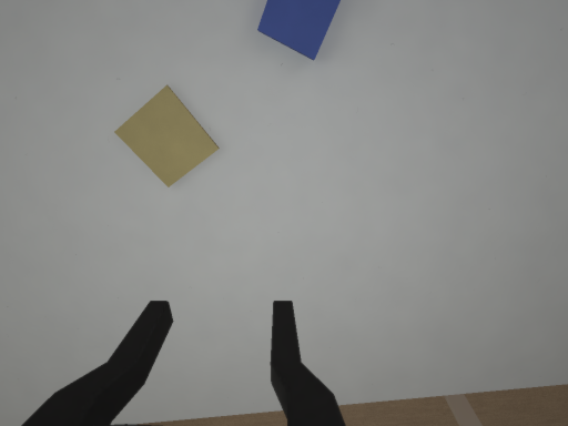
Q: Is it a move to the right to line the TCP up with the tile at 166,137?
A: nope
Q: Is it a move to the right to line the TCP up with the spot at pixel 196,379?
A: nope
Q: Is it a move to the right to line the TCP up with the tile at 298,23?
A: yep
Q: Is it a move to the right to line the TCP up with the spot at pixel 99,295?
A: nope
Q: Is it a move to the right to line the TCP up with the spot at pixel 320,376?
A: yep
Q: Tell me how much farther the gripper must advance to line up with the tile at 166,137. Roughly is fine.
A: 19 centimeters
